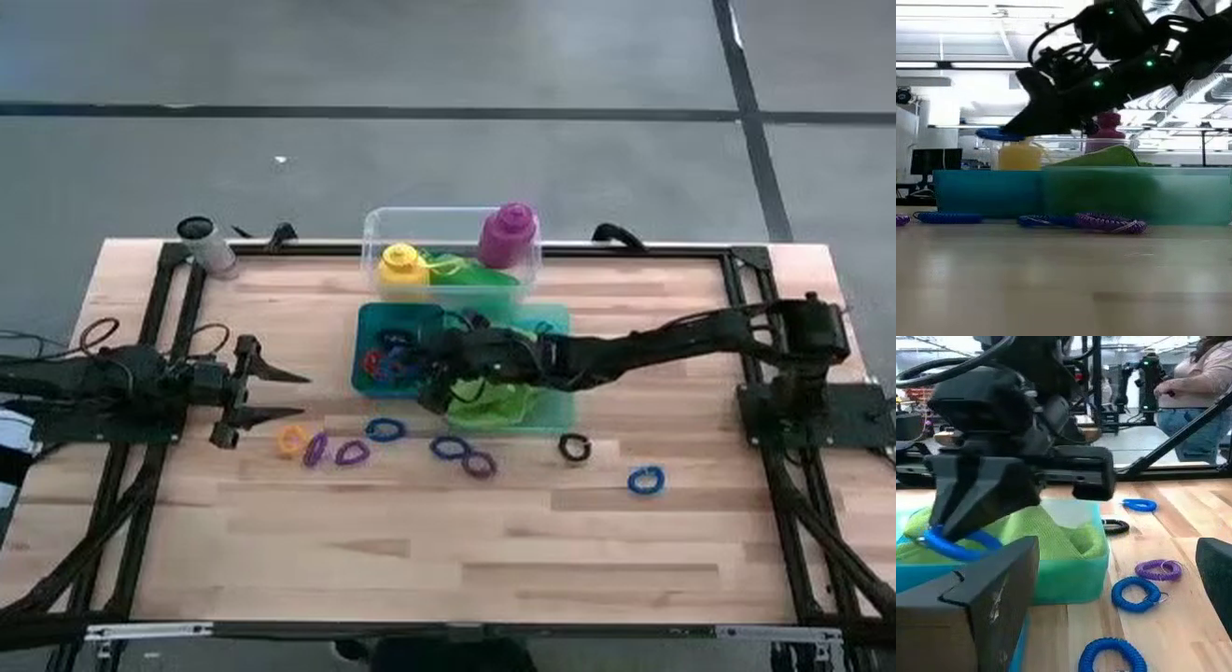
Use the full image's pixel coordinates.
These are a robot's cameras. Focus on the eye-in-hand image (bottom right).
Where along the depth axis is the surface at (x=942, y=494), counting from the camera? Around 22.0 centimetres.
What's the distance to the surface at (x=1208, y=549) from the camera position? Around 9.4 centimetres.
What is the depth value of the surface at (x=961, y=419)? Around 23.9 centimetres.
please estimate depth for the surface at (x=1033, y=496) Around 24.0 centimetres.
